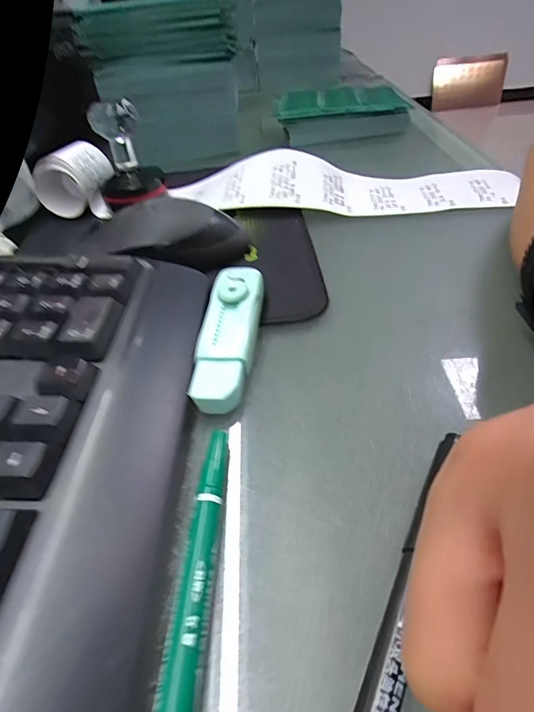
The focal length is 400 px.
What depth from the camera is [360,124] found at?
16.42 inches

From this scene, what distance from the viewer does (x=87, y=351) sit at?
0.539ft

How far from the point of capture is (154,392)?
0.531ft

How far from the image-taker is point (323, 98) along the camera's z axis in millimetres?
467

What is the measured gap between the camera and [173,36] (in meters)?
0.37

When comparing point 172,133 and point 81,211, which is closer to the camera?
point 81,211

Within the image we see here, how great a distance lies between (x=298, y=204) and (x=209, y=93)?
19.3cm

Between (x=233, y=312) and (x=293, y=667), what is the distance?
559 millimetres

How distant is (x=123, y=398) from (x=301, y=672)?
565 millimetres

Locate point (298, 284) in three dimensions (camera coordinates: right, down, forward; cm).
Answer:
(1.9, -4.2, 23.5)

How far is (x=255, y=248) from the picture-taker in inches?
10.68

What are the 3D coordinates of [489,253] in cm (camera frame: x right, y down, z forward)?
(16.2, -7.4, 29.2)

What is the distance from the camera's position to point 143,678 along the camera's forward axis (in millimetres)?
103

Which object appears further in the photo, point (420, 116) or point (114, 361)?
point (420, 116)

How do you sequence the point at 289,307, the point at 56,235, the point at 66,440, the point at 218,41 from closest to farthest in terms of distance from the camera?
the point at 66,440
the point at 289,307
the point at 56,235
the point at 218,41

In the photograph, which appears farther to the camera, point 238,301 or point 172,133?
point 172,133

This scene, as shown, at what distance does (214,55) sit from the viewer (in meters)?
0.37

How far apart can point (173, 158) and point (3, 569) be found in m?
0.42

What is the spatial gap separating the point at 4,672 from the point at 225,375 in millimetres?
111

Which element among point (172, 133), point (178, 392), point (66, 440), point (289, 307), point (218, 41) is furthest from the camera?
point (172, 133)

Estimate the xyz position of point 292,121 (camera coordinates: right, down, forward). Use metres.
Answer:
(0.027, -0.248, 0.425)

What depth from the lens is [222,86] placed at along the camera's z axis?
1.285 ft

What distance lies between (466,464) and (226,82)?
430 mm
